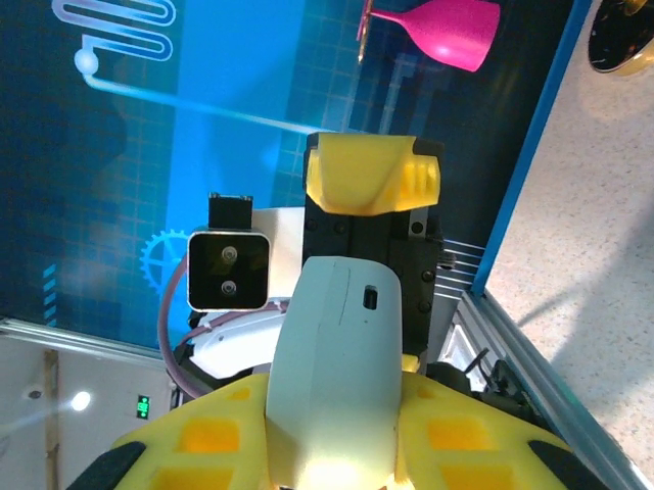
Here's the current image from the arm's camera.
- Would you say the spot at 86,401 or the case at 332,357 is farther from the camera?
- The spot at 86,401.
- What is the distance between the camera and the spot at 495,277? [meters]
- 0.669 m.
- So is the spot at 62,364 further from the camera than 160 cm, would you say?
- Yes.
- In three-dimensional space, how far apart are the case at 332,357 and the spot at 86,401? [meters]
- 4.012 m.
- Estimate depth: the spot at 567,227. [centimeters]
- 50.0 cm.
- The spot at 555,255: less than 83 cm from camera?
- Yes.
